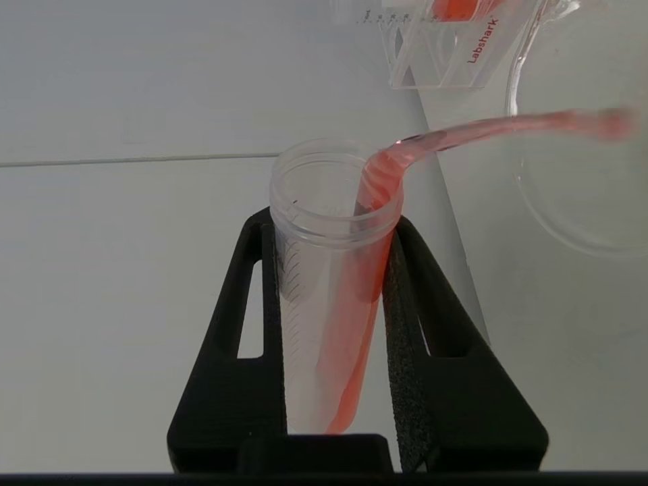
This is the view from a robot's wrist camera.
Say the depth of point (135, 148). Tell me briefly.
40.3 centimeters, roughly.
Tell which is farther away: point (166, 91) or the red stream @ (505, 128). Answer in a sentence.
Point (166, 91) is the more distant one.
Which is further into the scene, point (225, 438) or point (544, 299)? Tell me briefly.
Point (544, 299), I'd say.
Estimate depth: point (48, 410). Tell me briefly.
About 31.1 centimeters.
Distance, the red stream @ (505, 128) to point (48, 410)? Tell me briefly.
Roughly 39.1 centimeters.
camera to point (468, 42) distance pls
Answer in a sentence.
The depth is 30.0 centimeters.
Distance of point (50, 306) from the lens? Answer in a sentence.
It's about 34.1 centimeters away.
